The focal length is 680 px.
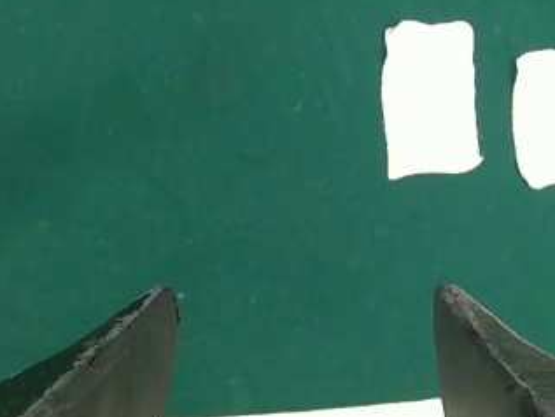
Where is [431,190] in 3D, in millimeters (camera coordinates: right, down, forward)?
(72, -9, 315)

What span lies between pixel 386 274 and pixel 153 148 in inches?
4.79

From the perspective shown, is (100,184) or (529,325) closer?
(100,184)

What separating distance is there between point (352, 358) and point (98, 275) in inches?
4.76

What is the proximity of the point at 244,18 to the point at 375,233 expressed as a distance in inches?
4.35

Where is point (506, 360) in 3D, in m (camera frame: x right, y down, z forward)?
(0.034, 0.022, 0.099)

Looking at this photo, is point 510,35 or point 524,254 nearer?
point 510,35

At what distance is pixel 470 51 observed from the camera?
1.020ft

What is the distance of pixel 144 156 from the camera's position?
0.258m

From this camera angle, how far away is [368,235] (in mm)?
304

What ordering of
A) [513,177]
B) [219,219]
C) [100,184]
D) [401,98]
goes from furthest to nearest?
1. [513,177]
2. [401,98]
3. [219,219]
4. [100,184]

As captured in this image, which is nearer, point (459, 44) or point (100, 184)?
point (100, 184)

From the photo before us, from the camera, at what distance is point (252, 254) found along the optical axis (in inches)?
11.13

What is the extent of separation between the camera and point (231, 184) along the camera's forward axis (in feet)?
0.897

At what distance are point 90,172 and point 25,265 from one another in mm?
39

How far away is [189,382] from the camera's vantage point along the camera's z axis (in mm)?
281

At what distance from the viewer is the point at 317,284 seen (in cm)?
29.8

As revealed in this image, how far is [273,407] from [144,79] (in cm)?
14.8

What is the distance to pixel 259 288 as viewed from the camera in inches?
11.28

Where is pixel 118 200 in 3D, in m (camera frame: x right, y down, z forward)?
(-0.058, -0.003, 0.256)

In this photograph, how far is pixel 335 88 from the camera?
285mm

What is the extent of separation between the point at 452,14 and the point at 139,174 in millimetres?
158

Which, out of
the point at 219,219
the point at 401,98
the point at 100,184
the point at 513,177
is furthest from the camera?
the point at 513,177
